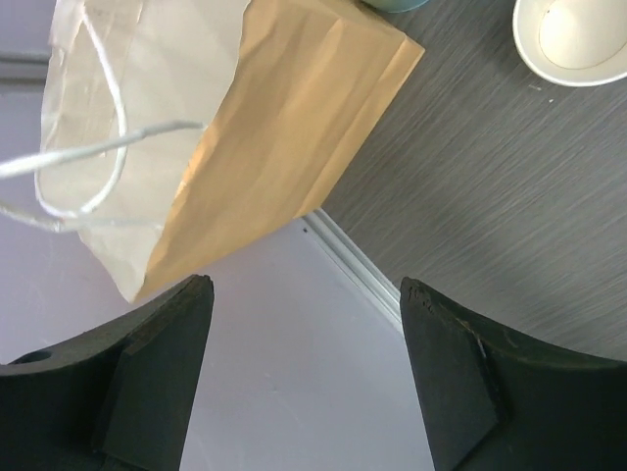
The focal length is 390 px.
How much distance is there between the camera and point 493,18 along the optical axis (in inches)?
13.03

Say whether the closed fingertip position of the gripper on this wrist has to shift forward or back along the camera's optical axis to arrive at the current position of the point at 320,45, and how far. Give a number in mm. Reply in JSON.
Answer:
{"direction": "forward", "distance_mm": 65}

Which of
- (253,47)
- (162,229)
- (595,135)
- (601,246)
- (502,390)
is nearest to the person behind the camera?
(502,390)

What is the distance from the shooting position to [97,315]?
0.32m

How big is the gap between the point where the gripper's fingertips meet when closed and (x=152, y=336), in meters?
0.07

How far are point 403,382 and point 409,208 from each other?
0.715 feet

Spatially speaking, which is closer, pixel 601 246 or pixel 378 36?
pixel 378 36

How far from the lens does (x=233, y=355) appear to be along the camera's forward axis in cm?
36.6

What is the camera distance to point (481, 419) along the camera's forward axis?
81 mm

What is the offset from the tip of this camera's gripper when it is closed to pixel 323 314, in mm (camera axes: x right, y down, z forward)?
(15, 76, 322)

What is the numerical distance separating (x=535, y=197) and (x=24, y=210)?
462mm

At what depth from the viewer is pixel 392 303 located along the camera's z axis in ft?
1.59

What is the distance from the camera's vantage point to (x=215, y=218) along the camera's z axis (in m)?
0.27

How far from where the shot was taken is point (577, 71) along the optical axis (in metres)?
0.26

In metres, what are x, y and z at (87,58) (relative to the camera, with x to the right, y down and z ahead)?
(-0.136, -0.108, 0.229)

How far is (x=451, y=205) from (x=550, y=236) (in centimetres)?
9.6

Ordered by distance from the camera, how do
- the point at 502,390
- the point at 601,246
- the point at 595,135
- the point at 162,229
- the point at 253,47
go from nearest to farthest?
the point at 502,390
the point at 253,47
the point at 162,229
the point at 595,135
the point at 601,246

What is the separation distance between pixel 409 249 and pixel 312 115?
0.22 meters

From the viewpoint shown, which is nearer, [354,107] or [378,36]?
[378,36]

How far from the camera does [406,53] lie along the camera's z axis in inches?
13.33

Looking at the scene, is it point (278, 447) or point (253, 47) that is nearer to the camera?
point (253, 47)

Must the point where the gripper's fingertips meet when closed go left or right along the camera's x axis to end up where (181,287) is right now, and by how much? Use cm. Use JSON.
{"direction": "left", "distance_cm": 4.1}

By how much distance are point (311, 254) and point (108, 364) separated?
458 mm

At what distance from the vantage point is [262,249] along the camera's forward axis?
18.95 inches

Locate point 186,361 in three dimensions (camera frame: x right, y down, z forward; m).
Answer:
(-0.039, 0.038, 0.118)

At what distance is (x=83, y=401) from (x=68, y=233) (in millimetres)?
337

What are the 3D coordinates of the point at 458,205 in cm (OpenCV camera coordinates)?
(14.9, -3.3, 39.6)
